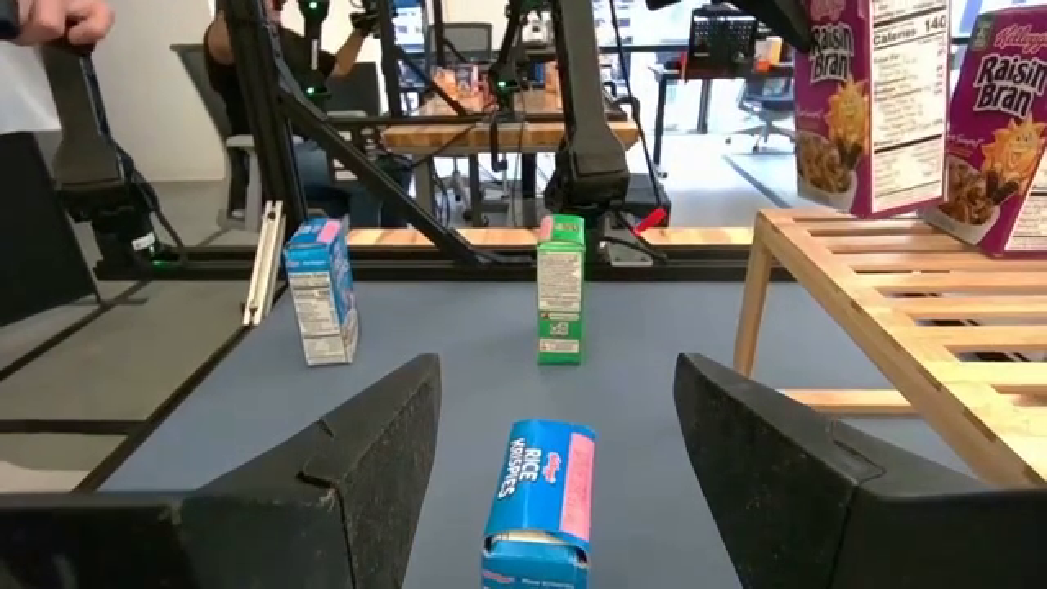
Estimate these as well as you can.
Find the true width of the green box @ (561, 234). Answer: Roughly 38 mm.
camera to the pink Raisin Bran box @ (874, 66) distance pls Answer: Roughly 245 mm.
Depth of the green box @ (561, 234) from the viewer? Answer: Roughly 461 mm.
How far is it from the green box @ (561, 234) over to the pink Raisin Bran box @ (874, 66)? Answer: Roughly 257 mm.
